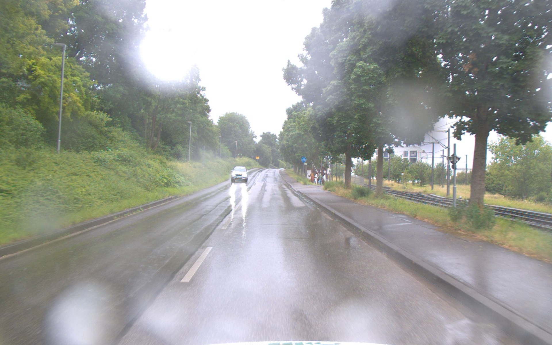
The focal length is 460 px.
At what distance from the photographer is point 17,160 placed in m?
14.7

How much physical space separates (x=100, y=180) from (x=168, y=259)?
11633mm

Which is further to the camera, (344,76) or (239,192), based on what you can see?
(239,192)

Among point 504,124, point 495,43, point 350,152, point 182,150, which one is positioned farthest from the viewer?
point 182,150

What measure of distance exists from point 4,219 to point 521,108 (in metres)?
11.7

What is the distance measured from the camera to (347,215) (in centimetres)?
1520

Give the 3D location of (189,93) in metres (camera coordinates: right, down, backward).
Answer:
(-12.27, -9.72, -62.34)

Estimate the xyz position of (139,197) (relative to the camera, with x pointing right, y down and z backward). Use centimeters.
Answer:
(-576, 107, -1901)

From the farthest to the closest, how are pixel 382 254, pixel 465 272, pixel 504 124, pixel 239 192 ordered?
1. pixel 239 192
2. pixel 504 124
3. pixel 382 254
4. pixel 465 272

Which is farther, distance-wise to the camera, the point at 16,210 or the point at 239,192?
the point at 239,192

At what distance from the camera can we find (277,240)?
10.4 metres

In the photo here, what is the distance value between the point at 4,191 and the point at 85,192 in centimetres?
345

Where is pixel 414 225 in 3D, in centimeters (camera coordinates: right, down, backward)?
(346, 138, -1201)

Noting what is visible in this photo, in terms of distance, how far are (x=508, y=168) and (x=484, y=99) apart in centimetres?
6504

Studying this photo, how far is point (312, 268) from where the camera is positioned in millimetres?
7507

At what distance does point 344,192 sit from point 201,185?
13260 millimetres

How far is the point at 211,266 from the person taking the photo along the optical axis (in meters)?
7.34

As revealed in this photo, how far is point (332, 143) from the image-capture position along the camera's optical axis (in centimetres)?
3271

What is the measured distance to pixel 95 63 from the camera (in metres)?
40.6

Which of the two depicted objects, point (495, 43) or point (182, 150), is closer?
point (495, 43)

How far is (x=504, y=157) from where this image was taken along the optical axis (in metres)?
67.2

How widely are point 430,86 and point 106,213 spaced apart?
10.3m

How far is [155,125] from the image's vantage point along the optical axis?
186 feet
